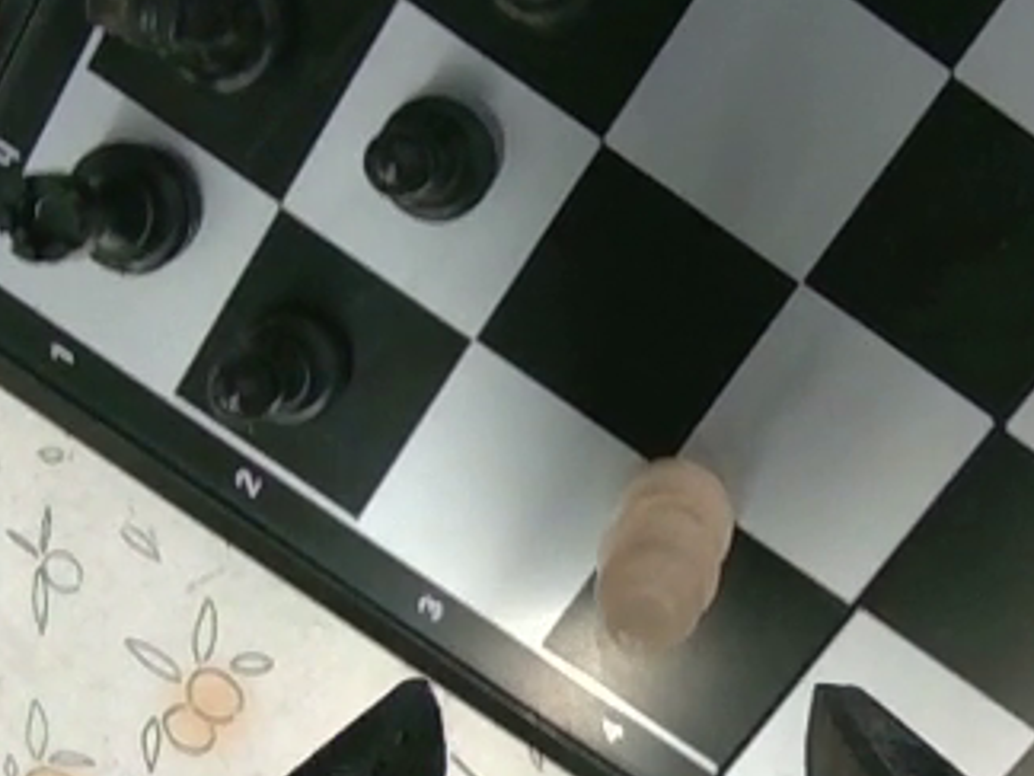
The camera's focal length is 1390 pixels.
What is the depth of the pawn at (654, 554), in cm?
16.7
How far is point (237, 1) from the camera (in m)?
0.168
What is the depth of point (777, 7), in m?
0.172
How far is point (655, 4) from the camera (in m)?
0.173
